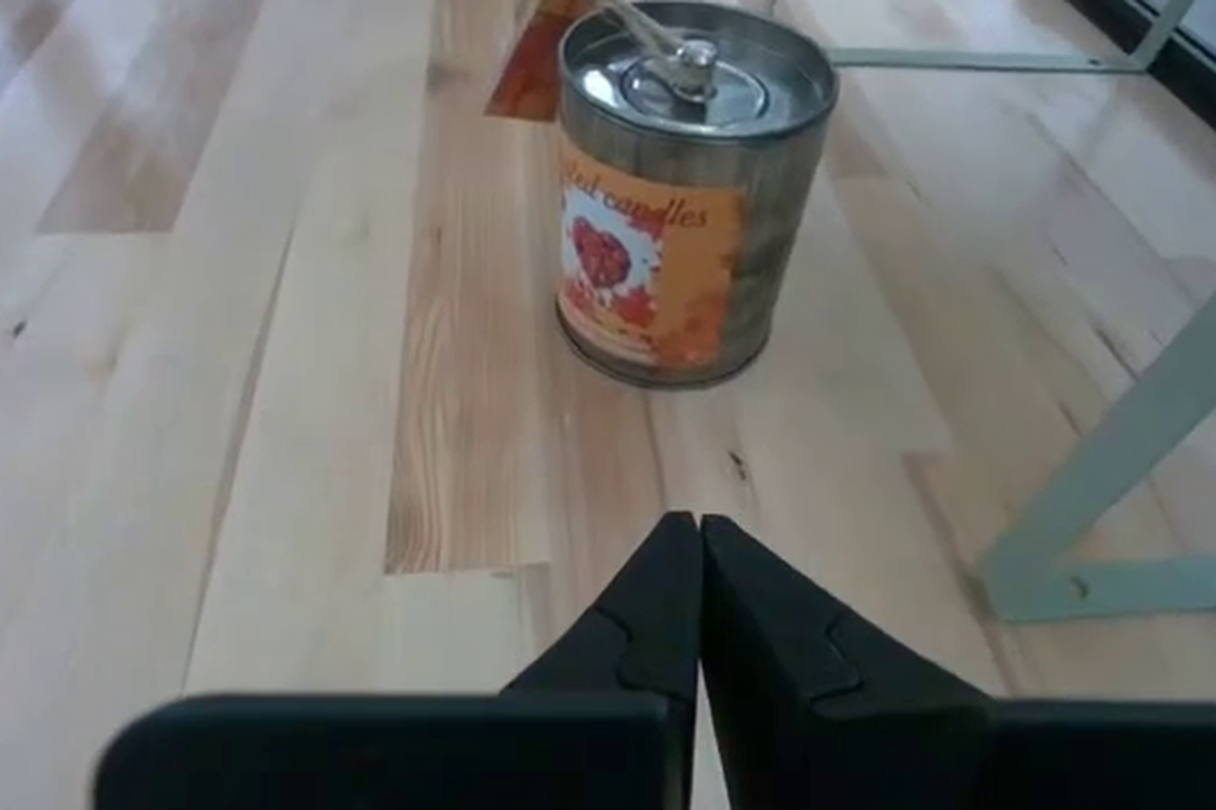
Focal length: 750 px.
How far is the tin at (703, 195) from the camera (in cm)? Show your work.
Actual span ≈ 6.6 cm
Opposite edges: (563, 195), (808, 195)
Span in the image = 808 − 563 = 245 px
Distance = focal length × actual span / span in the image = 750 × 6.6 / 245 = 20.2 cm
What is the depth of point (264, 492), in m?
0.204
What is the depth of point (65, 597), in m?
0.180
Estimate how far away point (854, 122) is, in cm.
36.0
